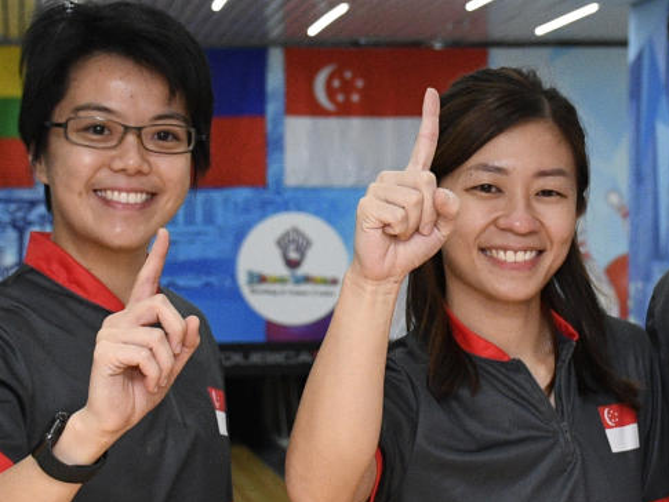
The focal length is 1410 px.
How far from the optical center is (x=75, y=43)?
1.77 meters

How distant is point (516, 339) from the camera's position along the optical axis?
1.83 m

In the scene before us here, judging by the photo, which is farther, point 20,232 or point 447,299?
point 20,232

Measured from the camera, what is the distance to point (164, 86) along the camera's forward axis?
5.89 ft

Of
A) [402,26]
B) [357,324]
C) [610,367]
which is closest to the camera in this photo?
[357,324]

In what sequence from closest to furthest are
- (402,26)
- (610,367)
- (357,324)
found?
(357,324) → (610,367) → (402,26)

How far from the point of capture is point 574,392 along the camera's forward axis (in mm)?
1783

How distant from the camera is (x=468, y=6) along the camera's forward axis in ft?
31.7

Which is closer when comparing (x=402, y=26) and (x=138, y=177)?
(x=138, y=177)

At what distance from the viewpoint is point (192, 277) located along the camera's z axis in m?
11.2

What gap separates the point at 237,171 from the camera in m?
11.3

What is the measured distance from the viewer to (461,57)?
37.5 ft

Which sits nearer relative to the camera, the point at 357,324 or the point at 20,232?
the point at 357,324

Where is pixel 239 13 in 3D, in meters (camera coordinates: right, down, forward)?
(-0.66, -1.64, 9.83)

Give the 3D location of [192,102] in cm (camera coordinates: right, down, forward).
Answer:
(-18, -19, 182)

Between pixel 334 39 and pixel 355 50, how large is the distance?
15.0 inches

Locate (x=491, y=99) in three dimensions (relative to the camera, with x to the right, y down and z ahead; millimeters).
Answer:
(196, -188, 1773)

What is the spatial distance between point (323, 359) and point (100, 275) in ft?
1.27

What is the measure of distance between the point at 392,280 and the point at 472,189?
0.29 m

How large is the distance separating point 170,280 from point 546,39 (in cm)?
354

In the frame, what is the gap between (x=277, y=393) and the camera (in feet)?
37.7

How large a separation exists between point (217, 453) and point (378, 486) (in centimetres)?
22

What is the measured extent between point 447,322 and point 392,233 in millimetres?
312
